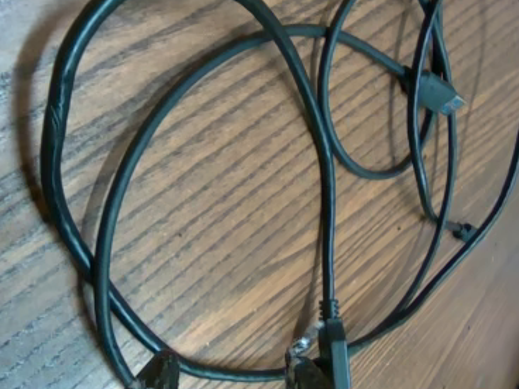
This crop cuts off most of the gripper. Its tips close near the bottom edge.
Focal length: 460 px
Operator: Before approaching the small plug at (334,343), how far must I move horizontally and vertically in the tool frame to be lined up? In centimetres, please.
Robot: 4.0 centimetres right, 5.7 centimetres down
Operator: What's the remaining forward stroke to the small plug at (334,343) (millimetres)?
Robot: 73 millimetres
